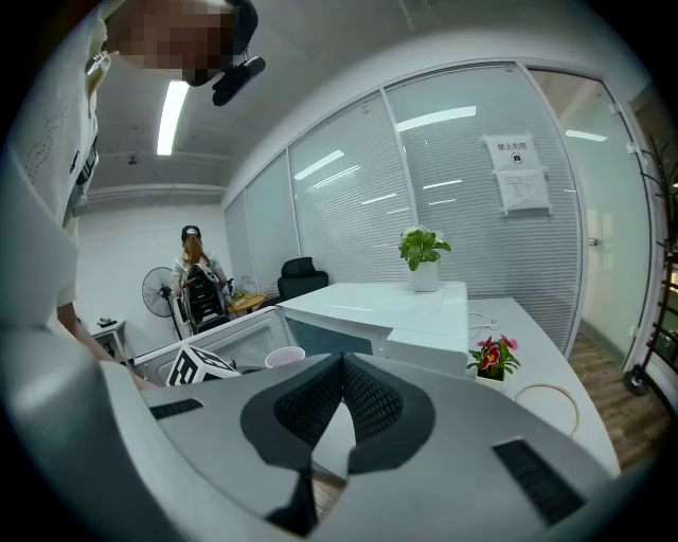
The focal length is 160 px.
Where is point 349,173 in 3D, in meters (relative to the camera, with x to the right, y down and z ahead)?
(0.069, -0.857, 1.336)

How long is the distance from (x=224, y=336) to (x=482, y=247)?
139.3cm

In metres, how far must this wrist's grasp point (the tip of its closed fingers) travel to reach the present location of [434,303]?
0.247

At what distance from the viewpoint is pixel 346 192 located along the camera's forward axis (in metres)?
1.382

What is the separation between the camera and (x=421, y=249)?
1.085ft

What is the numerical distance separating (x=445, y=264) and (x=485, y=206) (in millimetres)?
489

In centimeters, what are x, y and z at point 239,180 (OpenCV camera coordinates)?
(-185.4, -158.4, 243.1)

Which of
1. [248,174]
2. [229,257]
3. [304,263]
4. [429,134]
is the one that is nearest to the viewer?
[429,134]

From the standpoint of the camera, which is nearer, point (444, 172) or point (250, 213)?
point (444, 172)

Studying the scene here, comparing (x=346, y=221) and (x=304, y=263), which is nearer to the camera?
(x=346, y=221)

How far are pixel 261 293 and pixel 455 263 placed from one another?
8.750ft

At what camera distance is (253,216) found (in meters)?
2.320

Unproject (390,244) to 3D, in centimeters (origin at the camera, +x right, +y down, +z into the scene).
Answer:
(39.3, -18.6, 125.1)

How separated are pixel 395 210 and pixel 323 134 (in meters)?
1.155

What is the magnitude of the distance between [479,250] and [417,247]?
0.953 metres

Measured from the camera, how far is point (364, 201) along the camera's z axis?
130.4cm

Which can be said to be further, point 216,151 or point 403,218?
point 216,151

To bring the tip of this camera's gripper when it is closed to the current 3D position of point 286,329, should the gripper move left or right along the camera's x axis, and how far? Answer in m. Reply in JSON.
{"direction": "left", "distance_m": 0.161}

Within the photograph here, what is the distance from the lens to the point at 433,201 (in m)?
1.005

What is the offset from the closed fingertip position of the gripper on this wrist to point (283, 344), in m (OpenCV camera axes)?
(-0.172, 0.186, 0.343)

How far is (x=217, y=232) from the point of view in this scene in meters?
3.027

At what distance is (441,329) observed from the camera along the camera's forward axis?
0.184 metres

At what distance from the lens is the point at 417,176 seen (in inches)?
40.47

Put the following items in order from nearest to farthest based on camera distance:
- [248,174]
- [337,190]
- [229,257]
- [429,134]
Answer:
[429,134]
[337,190]
[248,174]
[229,257]

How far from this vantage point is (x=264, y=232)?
2210mm

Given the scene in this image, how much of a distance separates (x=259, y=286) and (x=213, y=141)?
314.6 cm

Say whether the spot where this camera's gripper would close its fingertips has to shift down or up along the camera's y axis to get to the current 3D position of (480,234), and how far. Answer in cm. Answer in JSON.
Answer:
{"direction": "up", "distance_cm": 27.3}
